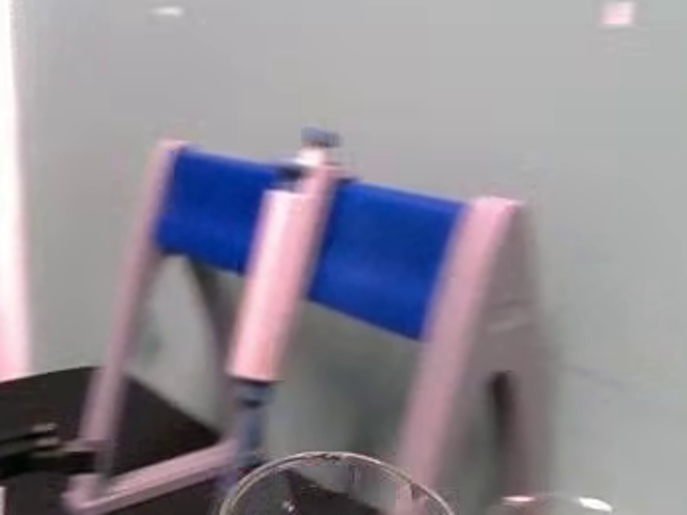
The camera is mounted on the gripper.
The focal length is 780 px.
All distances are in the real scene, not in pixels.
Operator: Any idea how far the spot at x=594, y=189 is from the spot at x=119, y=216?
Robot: ~21.2 in
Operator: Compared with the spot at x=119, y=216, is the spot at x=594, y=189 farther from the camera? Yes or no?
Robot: no
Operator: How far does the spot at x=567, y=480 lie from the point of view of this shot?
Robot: ~17.6 in
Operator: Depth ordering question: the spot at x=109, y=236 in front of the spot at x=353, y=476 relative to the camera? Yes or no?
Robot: no
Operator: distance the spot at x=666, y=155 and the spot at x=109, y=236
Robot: ~24.0 in
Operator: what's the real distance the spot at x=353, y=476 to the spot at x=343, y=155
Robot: ~16.2 in
